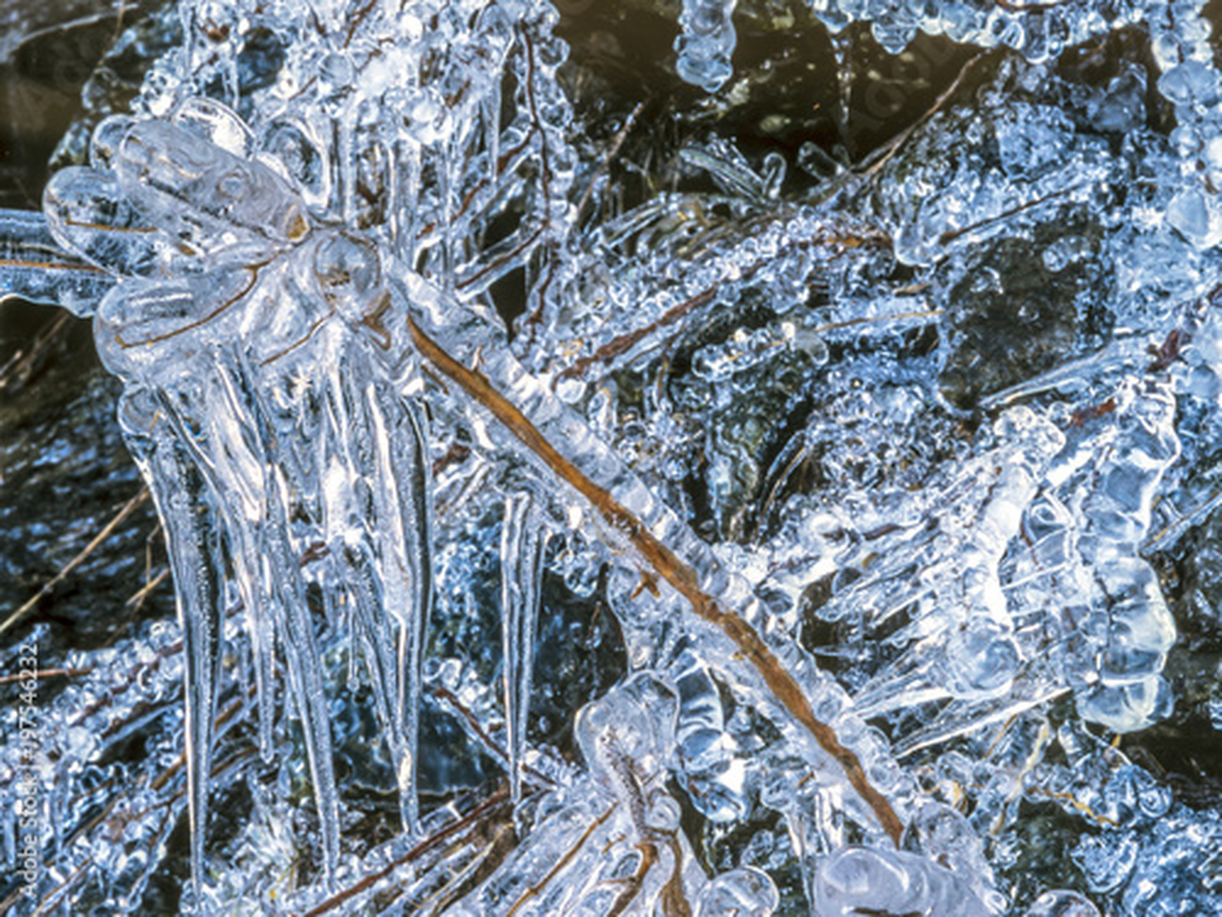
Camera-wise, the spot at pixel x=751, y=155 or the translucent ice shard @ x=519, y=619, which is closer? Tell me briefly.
the translucent ice shard @ x=519, y=619
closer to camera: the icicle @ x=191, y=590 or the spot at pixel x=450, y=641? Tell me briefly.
Closer: the icicle @ x=191, y=590
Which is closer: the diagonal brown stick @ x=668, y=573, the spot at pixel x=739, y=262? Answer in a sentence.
The diagonal brown stick @ x=668, y=573 is closer to the camera.
